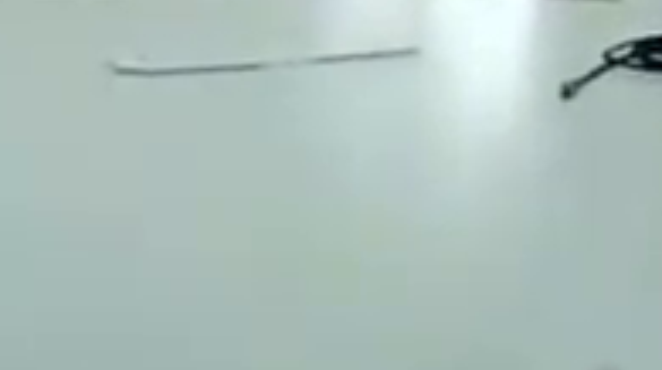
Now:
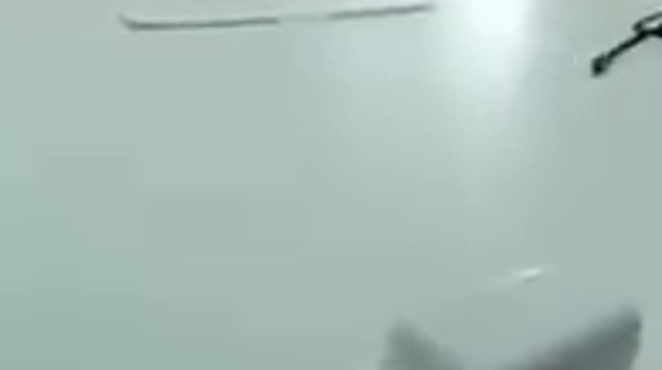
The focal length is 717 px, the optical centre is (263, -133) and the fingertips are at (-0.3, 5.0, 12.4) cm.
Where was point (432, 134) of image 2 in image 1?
[423, 180]
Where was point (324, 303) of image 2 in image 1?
[305, 361]
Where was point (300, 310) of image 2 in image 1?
[280, 368]
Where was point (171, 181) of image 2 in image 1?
[152, 232]
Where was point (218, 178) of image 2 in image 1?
[201, 229]
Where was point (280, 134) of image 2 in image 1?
[265, 183]
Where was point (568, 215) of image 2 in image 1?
[560, 268]
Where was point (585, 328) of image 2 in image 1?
out of view
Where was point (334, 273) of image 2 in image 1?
[316, 330]
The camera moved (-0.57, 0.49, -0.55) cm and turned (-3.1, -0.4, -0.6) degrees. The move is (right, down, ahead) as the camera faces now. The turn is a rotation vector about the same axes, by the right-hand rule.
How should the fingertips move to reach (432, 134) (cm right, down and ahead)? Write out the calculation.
Match in image 1: (423, 180)
Lens distortion: too large to triangulate
Depth by eye: about 33.3 cm
Right of the camera: about 8.4 cm
Down from the camera: about 13.3 cm
Offset = (right, down, depth) - fingertips = (8.4, 13.3, 33.3) - (-0.3, 5.0, 12.4) = (8.7, 8.3, 20.9) cm
Would closing now pinch that exact spot? no
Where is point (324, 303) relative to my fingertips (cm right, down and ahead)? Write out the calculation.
Match in image 1: (305, 361)
Lens distortion: too large to triangulate
Depth by eye: about 18.5 cm
Right of the camera: about 1.8 cm
Down from the camera: about 13.1 cm
Offset = (right, down, depth) - fingertips = (1.8, 13.1, 18.5) - (-0.3, 5.0, 12.4) = (2.1, 8.1, 6.1) cm
Would closing now pinch that exact spot? no
